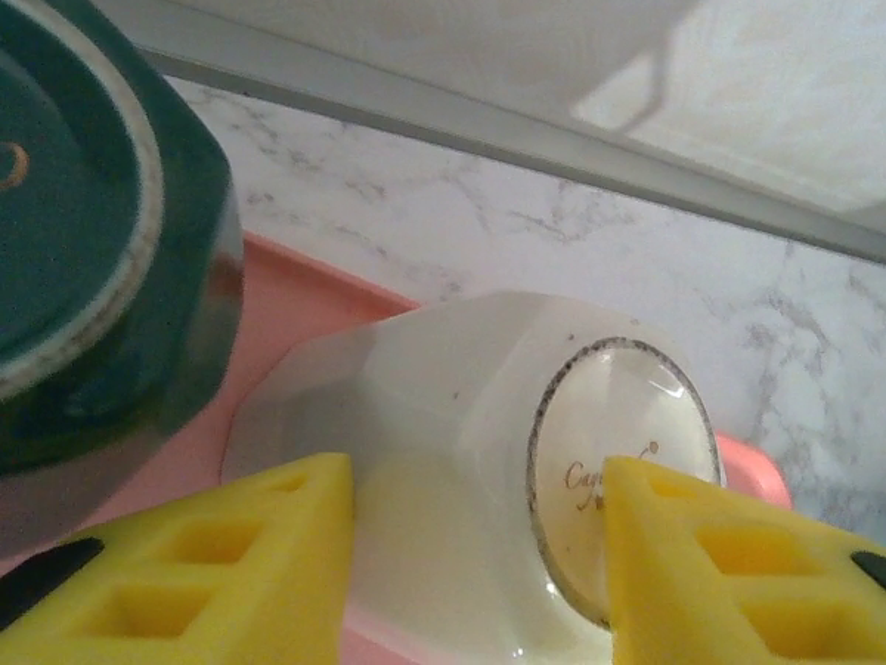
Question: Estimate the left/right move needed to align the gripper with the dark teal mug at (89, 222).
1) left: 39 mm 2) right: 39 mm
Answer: 1

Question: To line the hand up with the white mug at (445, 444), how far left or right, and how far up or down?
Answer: Left: 5 mm, then up: 14 mm

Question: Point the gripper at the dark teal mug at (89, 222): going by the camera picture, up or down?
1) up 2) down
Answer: 1

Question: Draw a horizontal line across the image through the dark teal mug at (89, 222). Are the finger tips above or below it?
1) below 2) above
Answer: 1

